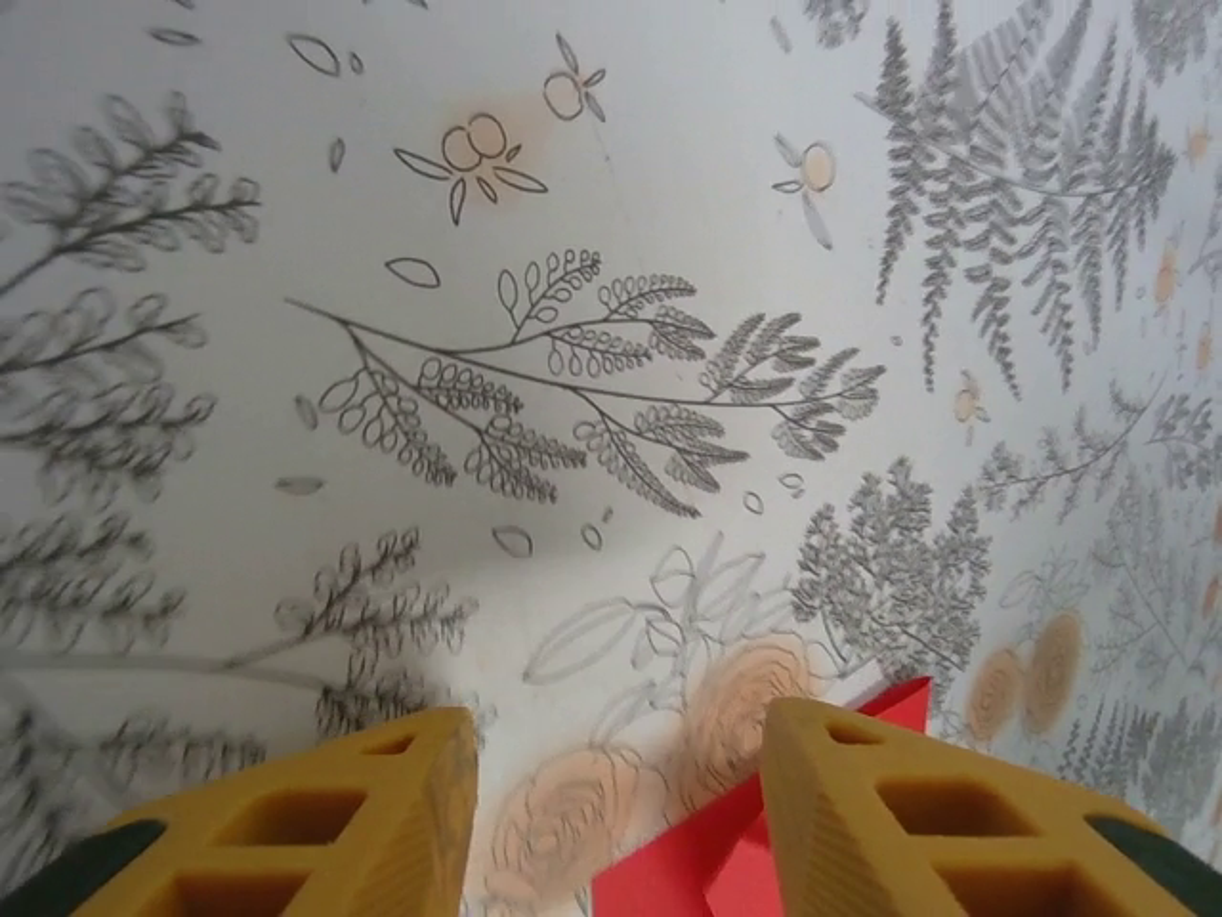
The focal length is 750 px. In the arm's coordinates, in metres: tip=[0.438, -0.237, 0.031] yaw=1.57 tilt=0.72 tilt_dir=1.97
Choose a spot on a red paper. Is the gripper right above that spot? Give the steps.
Red paper: pixel (701, 870)
Going straight down, the gripper lands at: (536, 685)
Offset right in the picture ~ 0.034 m
Offset up in the picture ~ -0.049 m
Picture right, in the arm's axes = (cos(yaw), sin(yaw)) = (cos(1.57), sin(1.57)) = (0.001, 1.000)
Picture up, in the arm's axes = (-sin(yaw), cos(yaw)) = (-1.000, 0.001)
Move = offset right * picture right + offset up * picture up = 0.034 * (0.001, 1.000) + (-0.049) * (-1.000, 0.001) = (0.049, 0.034) m
New position = tip + move = (0.438, -0.237) + (0.049, 0.034) = (0.487, -0.203) m
Length of the move = sqrt(0.049**2 + 0.034**2) = 0.060 m
Lined up (within 0.02 m)? 0.060 >= 0.02, so no
